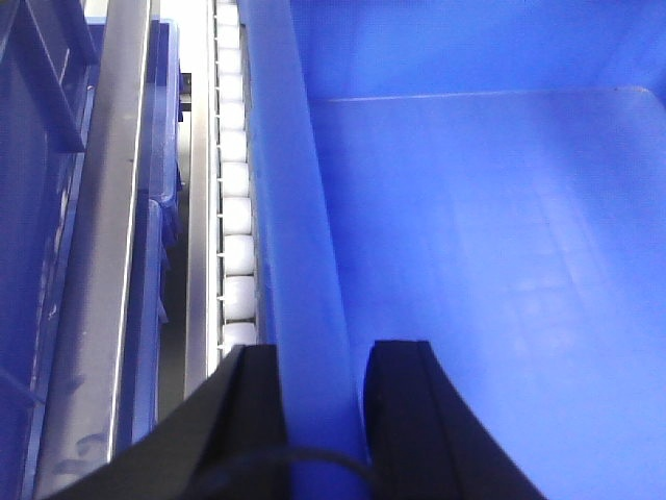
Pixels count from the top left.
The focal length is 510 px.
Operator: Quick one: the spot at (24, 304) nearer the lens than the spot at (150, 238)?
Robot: yep
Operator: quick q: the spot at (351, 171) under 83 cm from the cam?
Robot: yep
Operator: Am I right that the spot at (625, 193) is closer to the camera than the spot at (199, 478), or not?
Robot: nope
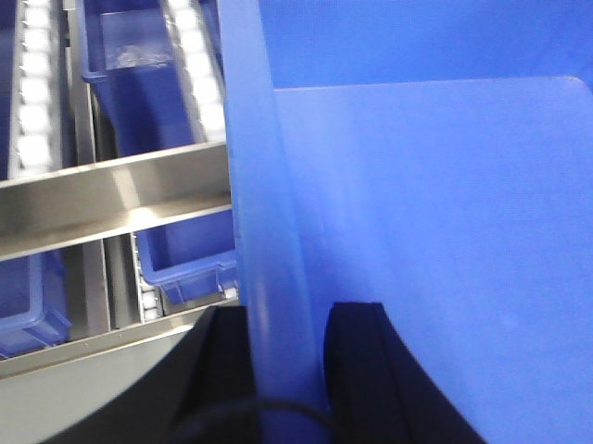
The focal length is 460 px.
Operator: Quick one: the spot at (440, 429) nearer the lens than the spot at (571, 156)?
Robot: yep
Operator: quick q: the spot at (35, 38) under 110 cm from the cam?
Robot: yep
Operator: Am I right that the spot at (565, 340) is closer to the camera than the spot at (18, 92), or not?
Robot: yep
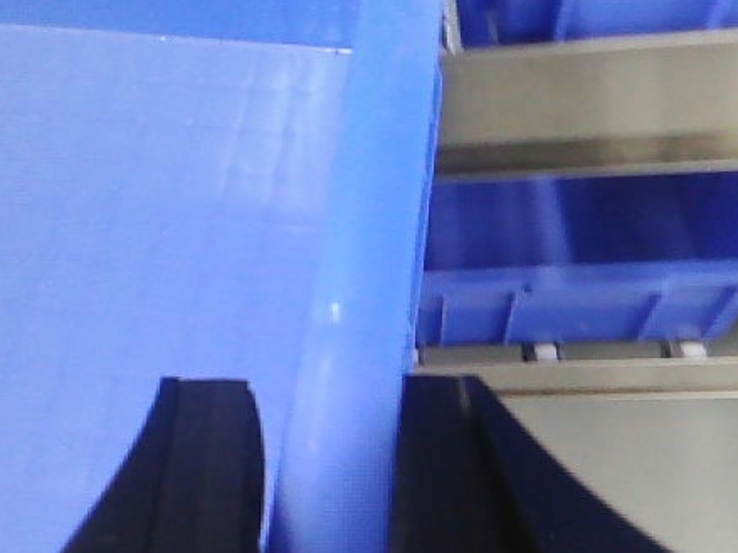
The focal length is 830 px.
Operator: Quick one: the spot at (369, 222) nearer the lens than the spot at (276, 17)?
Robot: yep
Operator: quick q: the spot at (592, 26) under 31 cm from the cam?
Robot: nope
